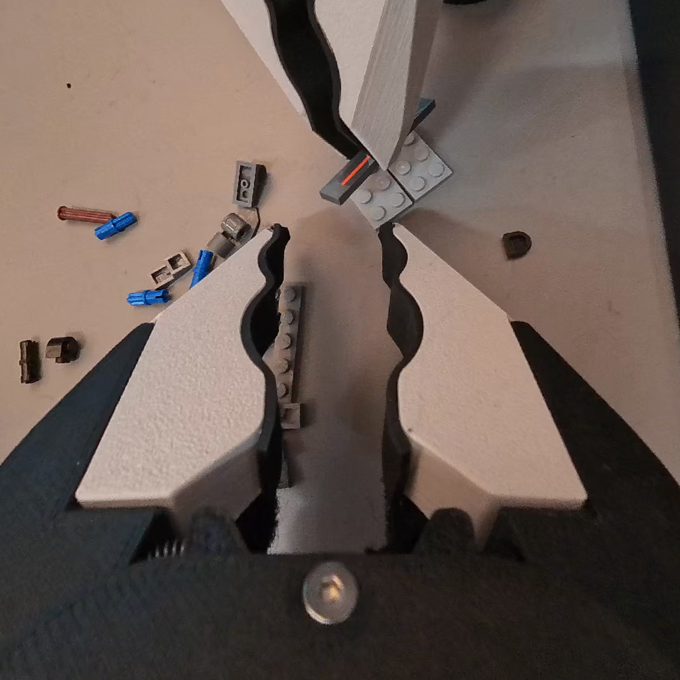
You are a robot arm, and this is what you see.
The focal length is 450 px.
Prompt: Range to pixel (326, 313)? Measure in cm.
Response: 15.8 cm

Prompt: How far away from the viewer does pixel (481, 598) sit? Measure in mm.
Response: 53 mm

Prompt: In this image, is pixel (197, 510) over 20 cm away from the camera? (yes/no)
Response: No

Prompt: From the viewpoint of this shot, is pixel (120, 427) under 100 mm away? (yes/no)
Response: Yes

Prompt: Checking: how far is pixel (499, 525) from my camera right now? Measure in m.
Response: 0.066 m

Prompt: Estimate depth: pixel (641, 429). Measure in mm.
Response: 138 mm

